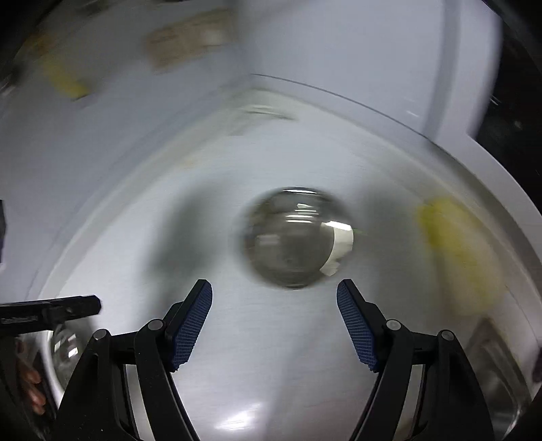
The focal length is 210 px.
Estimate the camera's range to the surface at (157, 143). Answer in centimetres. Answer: 37.1 centimeters.
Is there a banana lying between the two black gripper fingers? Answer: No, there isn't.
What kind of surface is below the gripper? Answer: It is a smooth, white, slightly shiny surface.
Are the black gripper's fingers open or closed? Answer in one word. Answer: Open
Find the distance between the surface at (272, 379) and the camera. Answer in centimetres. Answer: 19.6 centimeters.
